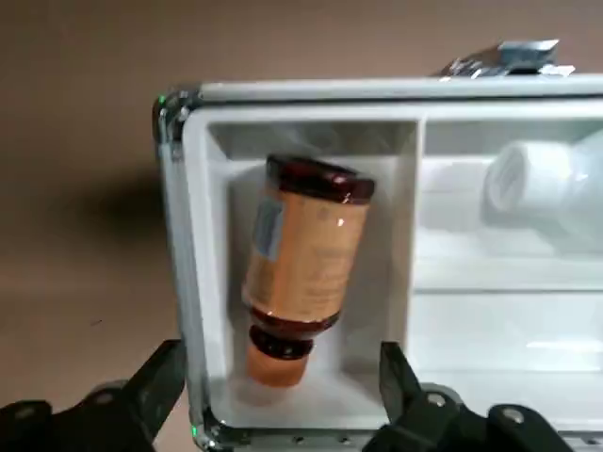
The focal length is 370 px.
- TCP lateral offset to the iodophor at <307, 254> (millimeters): 10 to the right
